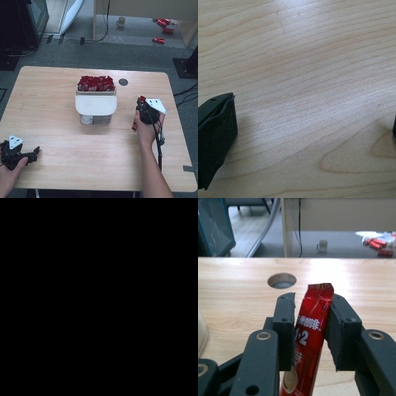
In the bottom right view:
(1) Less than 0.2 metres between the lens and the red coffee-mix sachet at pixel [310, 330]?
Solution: Yes
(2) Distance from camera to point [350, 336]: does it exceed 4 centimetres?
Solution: Yes
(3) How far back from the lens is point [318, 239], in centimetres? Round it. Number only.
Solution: 210
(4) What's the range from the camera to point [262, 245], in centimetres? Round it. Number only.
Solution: 203
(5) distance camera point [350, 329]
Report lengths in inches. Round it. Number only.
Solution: 3
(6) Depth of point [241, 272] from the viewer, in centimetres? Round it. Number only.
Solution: 33
